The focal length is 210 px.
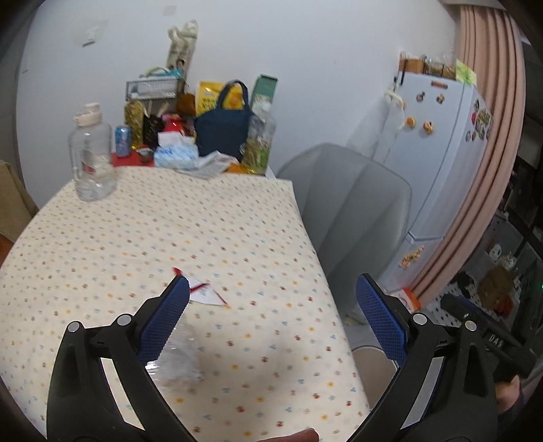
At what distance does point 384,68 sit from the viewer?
865 mm

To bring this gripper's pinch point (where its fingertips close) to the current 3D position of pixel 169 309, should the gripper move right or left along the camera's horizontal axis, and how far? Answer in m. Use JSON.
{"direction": "left", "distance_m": 0.048}

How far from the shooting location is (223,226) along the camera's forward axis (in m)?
0.410

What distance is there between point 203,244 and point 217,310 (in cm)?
13.4

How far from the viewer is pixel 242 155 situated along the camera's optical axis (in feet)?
2.338

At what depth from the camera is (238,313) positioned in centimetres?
26.2

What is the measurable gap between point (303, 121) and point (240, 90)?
422 mm

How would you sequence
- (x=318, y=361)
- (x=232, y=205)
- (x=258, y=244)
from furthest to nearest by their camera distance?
(x=232, y=205), (x=258, y=244), (x=318, y=361)

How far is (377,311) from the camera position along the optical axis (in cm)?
8.1

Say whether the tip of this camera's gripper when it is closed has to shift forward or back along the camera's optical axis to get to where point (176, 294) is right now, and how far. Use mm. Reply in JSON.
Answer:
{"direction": "back", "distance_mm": 38}

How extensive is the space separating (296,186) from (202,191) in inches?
12.98

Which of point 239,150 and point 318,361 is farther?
point 239,150

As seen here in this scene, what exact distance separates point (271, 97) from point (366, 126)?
1.951ft

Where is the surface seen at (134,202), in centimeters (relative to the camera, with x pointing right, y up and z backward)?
(-31.0, 3.5, -40.0)

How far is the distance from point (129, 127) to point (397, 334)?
32.96 inches

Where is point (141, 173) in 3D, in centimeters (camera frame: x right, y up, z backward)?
(-37.8, 12.9, -51.0)

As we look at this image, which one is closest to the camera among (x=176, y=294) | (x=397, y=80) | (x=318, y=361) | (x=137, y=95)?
(x=176, y=294)

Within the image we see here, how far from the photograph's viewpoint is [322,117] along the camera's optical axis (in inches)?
40.30

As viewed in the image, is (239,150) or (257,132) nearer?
(257,132)

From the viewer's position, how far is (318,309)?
0.959ft

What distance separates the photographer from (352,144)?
44.25 inches

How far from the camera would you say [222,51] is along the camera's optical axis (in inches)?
28.90

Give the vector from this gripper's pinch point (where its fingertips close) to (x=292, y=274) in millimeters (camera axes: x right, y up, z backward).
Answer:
(36, -62, -214)

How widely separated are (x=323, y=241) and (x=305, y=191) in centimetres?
18.5

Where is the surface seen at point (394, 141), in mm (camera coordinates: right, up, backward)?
(676, 420, -947)

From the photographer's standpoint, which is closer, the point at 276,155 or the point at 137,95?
the point at 137,95

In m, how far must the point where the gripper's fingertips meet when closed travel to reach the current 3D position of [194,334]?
0.170
